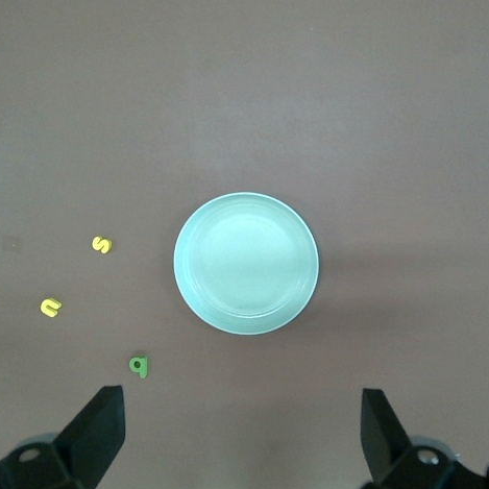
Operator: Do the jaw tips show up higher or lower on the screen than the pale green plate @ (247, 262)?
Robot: lower
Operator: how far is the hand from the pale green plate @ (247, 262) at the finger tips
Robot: approx. 41.1 cm
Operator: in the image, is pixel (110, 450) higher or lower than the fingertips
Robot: lower
